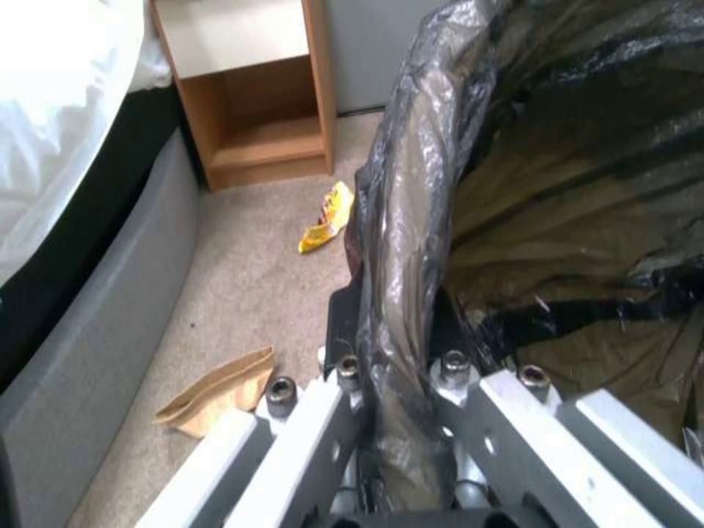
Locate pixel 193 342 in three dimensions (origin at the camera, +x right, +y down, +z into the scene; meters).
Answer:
(-0.336, 0.117, 0.761)

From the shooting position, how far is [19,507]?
48.3 cm

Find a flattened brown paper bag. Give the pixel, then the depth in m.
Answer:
(221,391), 0.650 m

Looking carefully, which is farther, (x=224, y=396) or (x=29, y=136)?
(x=224, y=396)

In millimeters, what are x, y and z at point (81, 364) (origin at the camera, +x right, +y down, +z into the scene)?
(-438, 117, 575)

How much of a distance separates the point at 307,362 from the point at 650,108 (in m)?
0.60

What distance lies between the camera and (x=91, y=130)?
57.8 cm

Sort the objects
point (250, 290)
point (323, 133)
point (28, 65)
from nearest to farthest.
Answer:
point (28, 65), point (250, 290), point (323, 133)

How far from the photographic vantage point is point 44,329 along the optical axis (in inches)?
21.52

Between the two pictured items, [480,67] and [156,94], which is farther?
[156,94]

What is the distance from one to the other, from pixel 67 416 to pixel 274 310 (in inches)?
14.75

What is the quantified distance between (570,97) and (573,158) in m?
0.03

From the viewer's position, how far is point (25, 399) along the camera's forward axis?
49.4 cm

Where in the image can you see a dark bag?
(411, 241)

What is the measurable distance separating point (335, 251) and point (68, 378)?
53.6cm

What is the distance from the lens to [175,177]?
860 millimetres

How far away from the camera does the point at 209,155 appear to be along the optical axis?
3.480ft

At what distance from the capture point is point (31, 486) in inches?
19.59

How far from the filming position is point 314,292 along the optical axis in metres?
0.80
